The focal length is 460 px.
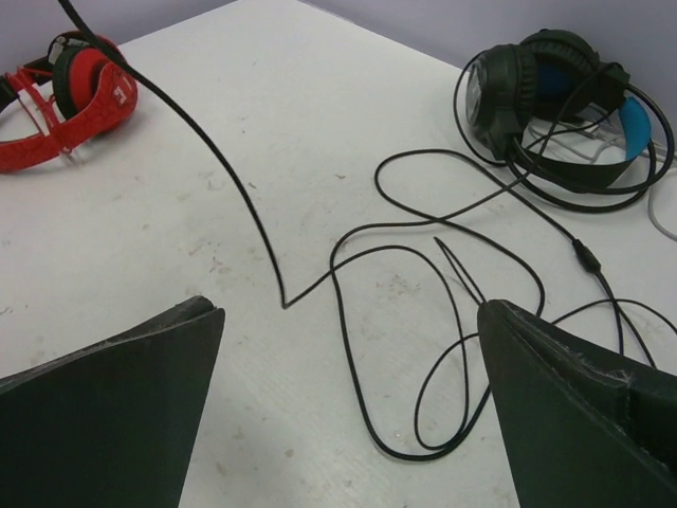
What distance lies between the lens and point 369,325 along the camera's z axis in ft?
1.207

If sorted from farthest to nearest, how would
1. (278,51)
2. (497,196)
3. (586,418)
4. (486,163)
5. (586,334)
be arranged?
(278,51) > (486,163) > (497,196) > (586,334) > (586,418)

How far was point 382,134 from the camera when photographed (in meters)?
0.534

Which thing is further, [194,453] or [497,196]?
[497,196]

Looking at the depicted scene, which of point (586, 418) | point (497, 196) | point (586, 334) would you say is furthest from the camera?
point (497, 196)

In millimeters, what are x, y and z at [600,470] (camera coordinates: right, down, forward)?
(45, 37, 77)

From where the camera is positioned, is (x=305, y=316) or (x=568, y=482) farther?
(x=305, y=316)

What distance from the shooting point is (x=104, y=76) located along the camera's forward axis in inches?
19.51

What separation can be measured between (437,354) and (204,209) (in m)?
0.265

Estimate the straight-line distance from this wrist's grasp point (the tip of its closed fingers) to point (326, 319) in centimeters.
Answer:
22.7

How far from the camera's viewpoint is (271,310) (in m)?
0.380

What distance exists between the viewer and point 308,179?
0.486 metres

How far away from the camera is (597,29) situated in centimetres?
48.8

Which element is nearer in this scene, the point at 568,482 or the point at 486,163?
the point at 568,482

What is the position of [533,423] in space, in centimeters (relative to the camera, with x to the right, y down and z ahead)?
(4.6, 4.0, 10.6)

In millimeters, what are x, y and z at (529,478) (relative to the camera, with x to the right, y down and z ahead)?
(46, 55, 109)

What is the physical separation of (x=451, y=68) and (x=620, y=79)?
225 mm

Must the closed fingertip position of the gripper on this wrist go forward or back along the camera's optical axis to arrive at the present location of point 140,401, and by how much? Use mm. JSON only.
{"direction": "back", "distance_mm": 51}

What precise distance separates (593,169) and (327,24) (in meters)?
0.489

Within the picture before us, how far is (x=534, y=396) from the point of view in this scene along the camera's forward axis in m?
0.105

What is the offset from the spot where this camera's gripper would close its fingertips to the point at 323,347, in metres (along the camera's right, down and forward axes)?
(-0.015, 0.054, 0.207)

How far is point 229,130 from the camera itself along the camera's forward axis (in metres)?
0.545

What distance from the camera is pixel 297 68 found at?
2.093ft

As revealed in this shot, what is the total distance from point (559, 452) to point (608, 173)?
419 mm

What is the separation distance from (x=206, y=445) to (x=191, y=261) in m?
0.166

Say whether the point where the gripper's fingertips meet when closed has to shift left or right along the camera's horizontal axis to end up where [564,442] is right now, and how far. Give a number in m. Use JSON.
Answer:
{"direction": "right", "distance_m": 0.043}

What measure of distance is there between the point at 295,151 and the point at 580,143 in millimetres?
327
